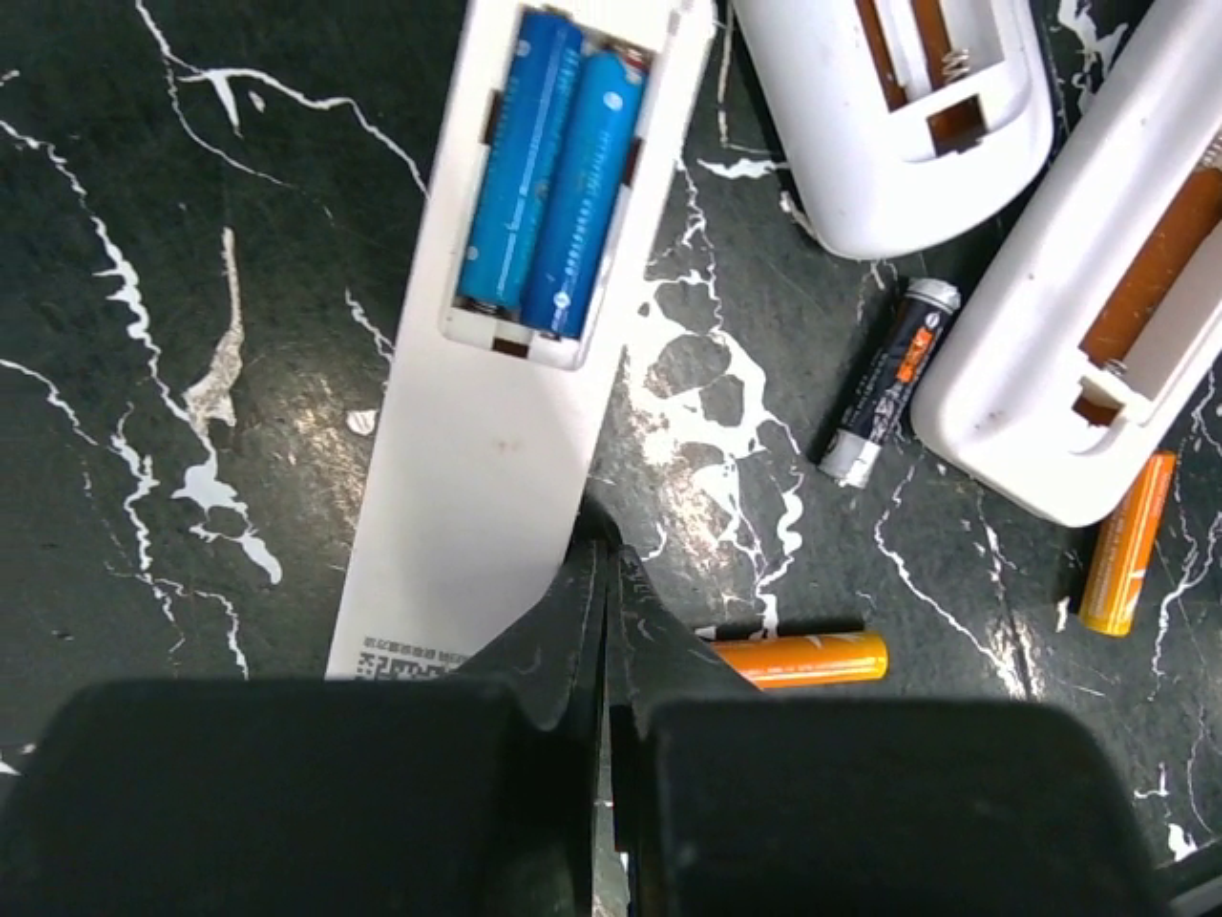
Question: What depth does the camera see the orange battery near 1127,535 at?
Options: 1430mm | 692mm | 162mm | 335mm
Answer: 162mm

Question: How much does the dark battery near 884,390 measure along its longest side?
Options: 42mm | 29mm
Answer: 42mm

